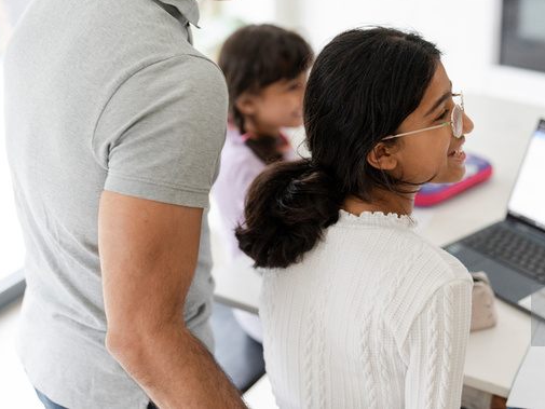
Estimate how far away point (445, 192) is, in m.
1.919
